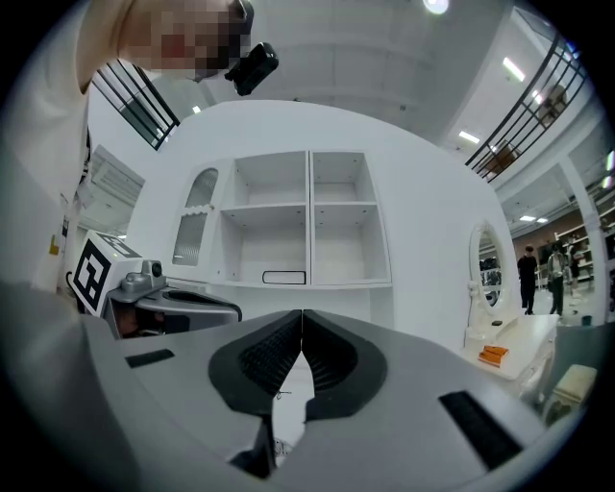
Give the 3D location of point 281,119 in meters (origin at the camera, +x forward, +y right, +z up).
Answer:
(1.134, -0.250, 1.175)

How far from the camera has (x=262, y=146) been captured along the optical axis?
100.9cm

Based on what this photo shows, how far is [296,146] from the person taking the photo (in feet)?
3.250

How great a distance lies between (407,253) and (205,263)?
3.375 ft

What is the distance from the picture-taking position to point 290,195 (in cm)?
87.5

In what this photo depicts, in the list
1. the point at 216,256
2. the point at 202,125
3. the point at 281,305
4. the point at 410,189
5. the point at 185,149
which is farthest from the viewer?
the point at 202,125

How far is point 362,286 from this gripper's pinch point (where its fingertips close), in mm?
431

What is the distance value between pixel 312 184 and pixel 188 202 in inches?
25.85

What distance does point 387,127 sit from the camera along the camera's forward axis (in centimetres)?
109.1

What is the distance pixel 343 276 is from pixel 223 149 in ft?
4.533

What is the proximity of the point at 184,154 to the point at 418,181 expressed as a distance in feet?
7.060

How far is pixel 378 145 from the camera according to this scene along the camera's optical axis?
993 millimetres

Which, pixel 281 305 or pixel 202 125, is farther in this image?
pixel 202 125

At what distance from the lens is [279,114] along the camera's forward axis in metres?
1.170

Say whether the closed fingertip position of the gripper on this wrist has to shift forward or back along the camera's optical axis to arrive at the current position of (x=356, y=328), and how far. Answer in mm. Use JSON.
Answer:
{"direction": "back", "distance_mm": 36}

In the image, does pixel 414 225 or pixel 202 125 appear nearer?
pixel 414 225

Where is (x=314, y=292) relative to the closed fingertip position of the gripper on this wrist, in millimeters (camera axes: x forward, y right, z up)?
(614, 45, -204)

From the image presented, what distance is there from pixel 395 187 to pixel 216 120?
2.036 meters

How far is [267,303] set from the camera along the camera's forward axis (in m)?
0.717

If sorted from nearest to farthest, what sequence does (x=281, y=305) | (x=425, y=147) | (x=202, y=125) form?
(x=281, y=305) → (x=425, y=147) → (x=202, y=125)

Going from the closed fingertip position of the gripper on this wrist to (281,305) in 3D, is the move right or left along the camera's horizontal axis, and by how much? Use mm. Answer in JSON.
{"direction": "left", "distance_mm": 129}

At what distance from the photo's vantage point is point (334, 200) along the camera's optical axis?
86.5 cm

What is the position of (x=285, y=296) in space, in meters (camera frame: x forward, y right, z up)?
(0.722, -0.111, -0.280)

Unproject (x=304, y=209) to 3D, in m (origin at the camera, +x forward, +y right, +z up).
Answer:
(0.609, -0.014, 0.143)

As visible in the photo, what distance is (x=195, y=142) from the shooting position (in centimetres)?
113.8

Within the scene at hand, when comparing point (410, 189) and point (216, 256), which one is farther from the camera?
point (410, 189)

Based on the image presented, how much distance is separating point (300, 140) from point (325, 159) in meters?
0.497
